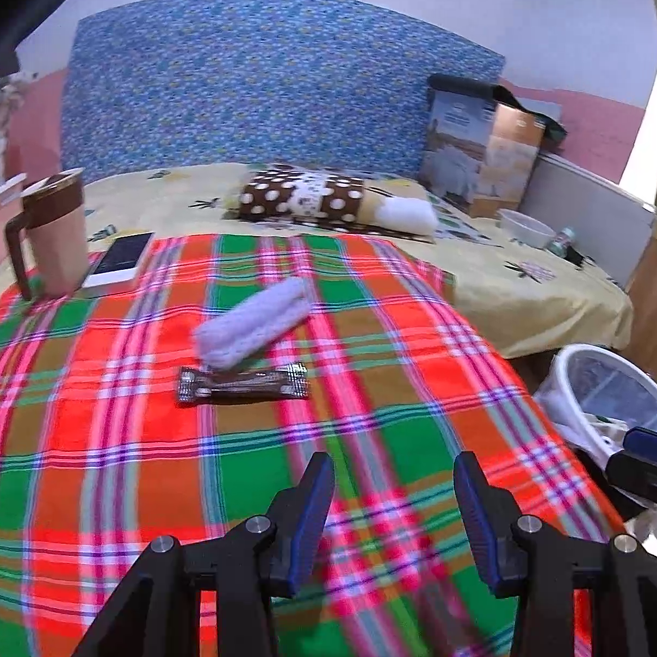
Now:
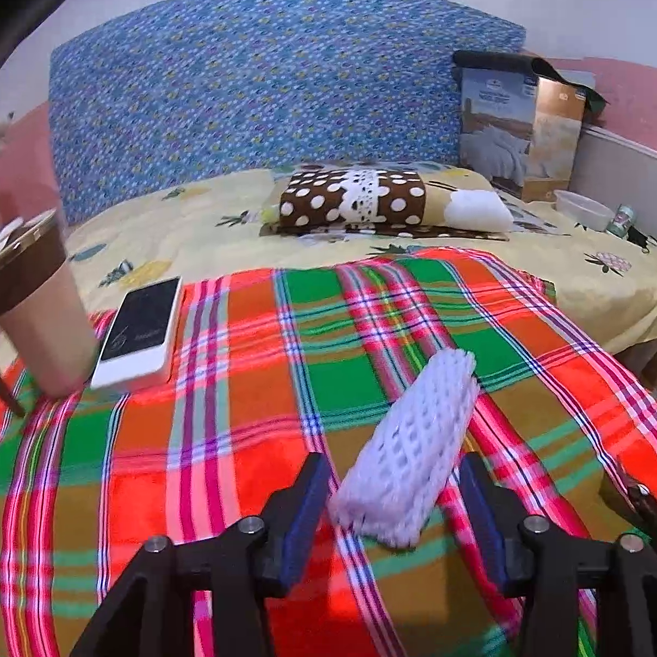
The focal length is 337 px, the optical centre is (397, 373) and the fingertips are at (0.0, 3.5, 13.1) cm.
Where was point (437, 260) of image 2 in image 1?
[333, 238]
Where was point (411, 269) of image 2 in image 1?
[309, 240]
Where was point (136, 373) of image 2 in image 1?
[115, 281]
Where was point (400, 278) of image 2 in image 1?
[297, 244]
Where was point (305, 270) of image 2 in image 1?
[238, 236]
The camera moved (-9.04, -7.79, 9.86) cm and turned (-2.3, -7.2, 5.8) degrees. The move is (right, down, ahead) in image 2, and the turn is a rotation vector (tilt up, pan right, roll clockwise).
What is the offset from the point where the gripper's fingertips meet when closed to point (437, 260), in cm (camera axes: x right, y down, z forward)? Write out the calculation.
Match in image 1: (333, 238)
Lens distortion: too large to triangulate
Depth by eye ~ 31.9 cm
Right of the camera ~ 3.9 cm
Down from the camera ~ -11.3 cm
Offset = (right, down, depth) - fingertips = (3.9, -11.3, 31.9) - (0.0, 3.5, 13.1) = (3.9, -14.8, 18.8) cm
Between the fingers? no
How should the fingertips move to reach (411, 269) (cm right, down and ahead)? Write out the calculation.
Match in image 1: (309, 240)
Lens distortion: too large to triangulate
Depth by eye ~ 29.1 cm
Right of the camera ~ 1.3 cm
Down from the camera ~ -9.4 cm
Offset = (right, down, depth) - fingertips = (1.3, -9.4, 29.1) - (0.0, 3.5, 13.1) = (1.3, -12.9, 16.0) cm
Between the fingers? no
